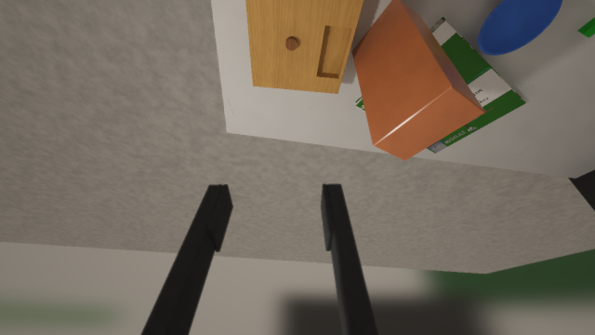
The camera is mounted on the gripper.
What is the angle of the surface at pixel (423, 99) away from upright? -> roughly 0 deg
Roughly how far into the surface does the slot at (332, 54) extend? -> roughly 0.5 in
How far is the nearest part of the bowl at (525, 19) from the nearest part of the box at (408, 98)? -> roughly 2.9 in
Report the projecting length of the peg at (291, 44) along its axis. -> roughly 0.3 in
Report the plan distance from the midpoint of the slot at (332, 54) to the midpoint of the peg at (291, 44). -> roughly 2.3 in
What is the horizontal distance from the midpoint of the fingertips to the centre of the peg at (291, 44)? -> roughly 1.7 in
